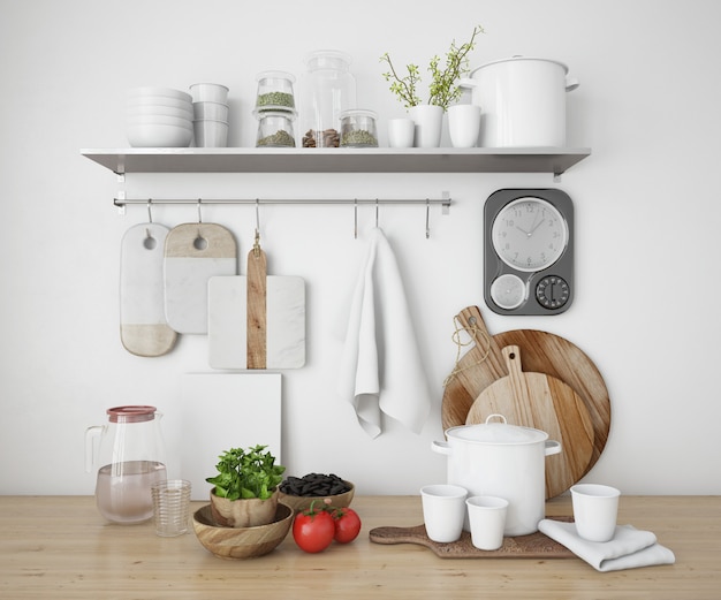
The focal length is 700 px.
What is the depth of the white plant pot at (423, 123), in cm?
153.1
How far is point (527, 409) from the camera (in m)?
1.63
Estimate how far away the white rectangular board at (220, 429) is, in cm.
165.4
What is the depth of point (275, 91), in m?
1.58
